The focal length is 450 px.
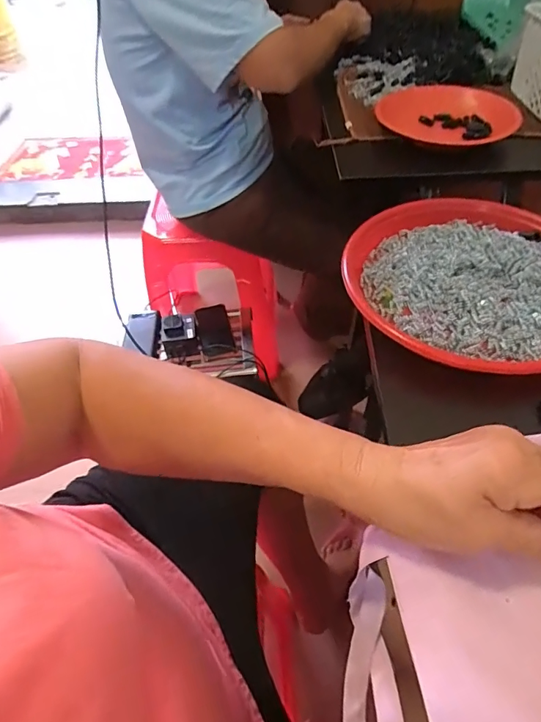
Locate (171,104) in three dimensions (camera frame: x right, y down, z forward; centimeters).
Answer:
(-17.4, -44.9, 78.7)

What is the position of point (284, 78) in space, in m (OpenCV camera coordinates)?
(0.024, -0.490, 0.780)

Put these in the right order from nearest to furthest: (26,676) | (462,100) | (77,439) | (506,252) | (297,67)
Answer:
(26,676) → (77,439) → (506,252) → (462,100) → (297,67)

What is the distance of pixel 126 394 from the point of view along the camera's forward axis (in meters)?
0.296

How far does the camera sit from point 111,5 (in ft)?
2.249

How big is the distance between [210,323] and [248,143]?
0.389 metres

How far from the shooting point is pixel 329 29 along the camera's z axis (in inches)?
29.60

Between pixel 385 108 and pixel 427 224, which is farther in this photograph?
pixel 385 108

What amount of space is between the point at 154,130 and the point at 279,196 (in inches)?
10.40

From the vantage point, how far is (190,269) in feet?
4.843

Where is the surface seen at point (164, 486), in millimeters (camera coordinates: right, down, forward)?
(-120, 141, 506)

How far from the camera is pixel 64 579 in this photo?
0.643 ft

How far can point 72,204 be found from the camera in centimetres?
184.6

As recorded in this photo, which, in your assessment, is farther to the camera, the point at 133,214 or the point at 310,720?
the point at 133,214

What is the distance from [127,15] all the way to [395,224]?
563 millimetres

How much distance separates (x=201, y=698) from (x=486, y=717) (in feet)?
0.516

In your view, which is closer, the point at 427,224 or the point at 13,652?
the point at 13,652

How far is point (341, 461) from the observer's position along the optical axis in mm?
265

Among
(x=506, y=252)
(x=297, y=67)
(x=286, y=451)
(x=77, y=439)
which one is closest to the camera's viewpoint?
(x=286, y=451)

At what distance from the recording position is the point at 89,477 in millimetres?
506

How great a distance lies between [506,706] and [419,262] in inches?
13.91

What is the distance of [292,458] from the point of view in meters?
0.272

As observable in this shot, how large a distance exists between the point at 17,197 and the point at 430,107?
5.781ft
